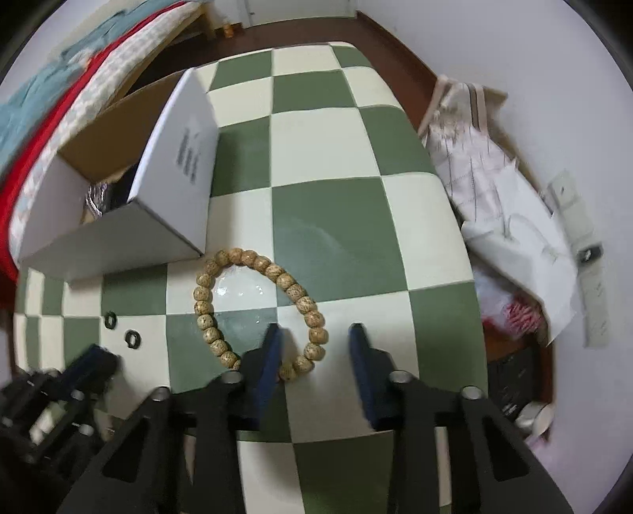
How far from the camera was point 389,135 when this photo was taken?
6.55 inches

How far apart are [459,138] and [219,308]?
62.6 centimetres

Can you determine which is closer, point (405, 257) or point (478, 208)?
point (405, 257)

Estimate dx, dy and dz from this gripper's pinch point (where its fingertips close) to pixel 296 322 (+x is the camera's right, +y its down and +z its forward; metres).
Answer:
(-0.011, -0.007, 0.002)

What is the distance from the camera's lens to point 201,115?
0.134 meters

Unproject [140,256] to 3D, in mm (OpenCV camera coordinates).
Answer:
(-111, -8, 127)

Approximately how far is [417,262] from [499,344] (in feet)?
2.091

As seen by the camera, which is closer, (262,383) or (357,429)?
(262,383)

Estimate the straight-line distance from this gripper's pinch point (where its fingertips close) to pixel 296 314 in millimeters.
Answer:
16

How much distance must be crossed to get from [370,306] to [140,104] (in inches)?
8.87

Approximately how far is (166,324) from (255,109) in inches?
7.52

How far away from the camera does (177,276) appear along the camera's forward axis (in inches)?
5.57

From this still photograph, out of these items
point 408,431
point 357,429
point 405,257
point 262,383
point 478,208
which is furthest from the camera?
point 478,208

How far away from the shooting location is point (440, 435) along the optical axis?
10.9 cm

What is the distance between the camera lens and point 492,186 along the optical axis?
0.424m

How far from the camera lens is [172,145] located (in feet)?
0.331

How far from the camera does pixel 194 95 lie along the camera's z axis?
0.388ft

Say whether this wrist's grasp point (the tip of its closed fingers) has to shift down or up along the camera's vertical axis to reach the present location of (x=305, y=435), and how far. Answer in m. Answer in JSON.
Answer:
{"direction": "down", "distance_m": 0.056}

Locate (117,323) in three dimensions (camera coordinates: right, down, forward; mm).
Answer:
(-146, 41, 134)

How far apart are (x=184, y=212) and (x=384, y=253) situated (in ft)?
0.384

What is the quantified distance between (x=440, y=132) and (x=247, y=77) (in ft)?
1.505

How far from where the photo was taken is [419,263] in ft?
0.451

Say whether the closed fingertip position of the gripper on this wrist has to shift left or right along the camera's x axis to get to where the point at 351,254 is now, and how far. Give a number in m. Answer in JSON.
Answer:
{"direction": "right", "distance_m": 0.020}

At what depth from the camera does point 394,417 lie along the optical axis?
0.061 m

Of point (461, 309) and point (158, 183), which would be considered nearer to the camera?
point (158, 183)

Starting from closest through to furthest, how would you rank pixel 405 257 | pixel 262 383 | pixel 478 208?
pixel 262 383 → pixel 405 257 → pixel 478 208

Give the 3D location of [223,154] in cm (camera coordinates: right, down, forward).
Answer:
(-7.2, -9.0, 16.8)
